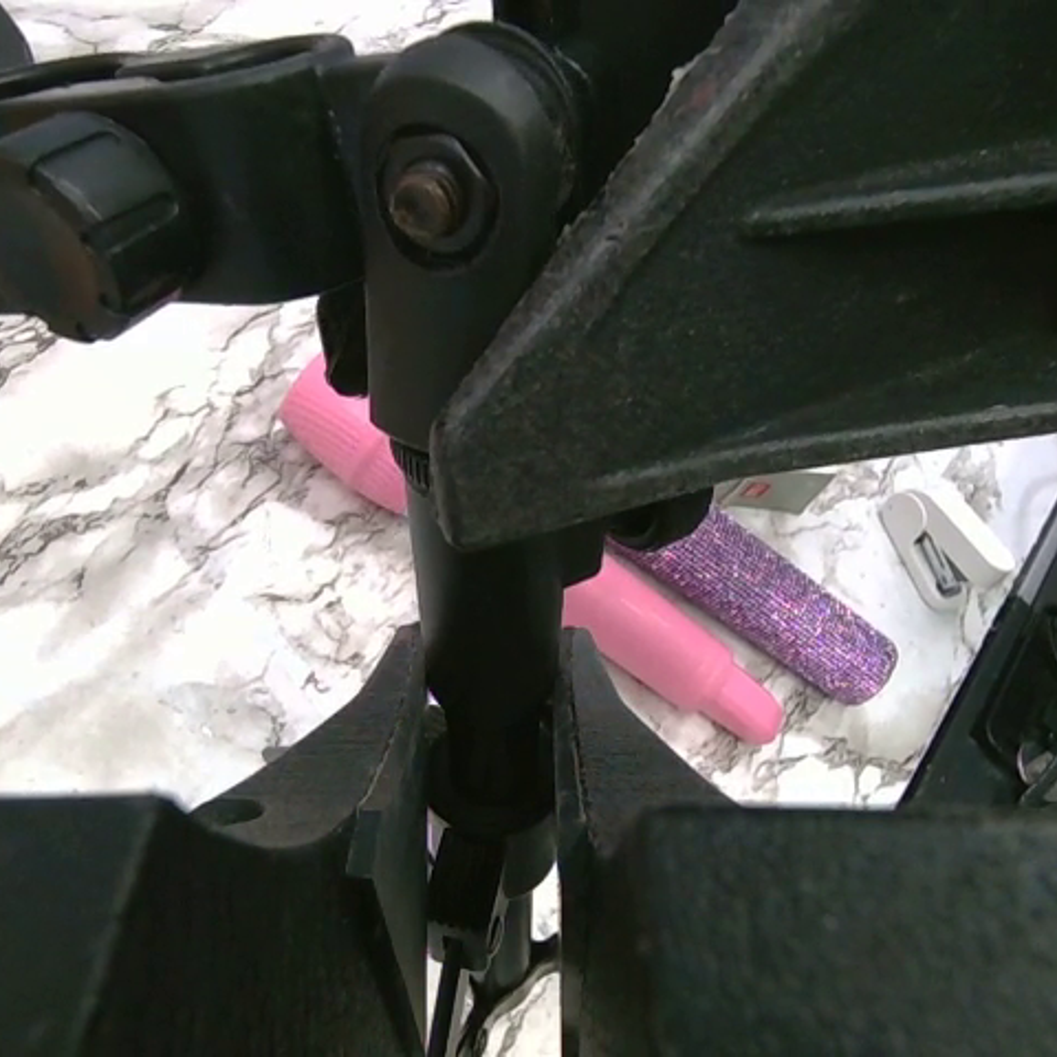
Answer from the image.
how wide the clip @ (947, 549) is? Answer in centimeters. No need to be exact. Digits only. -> 4
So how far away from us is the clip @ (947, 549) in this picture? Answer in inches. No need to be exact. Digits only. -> 17
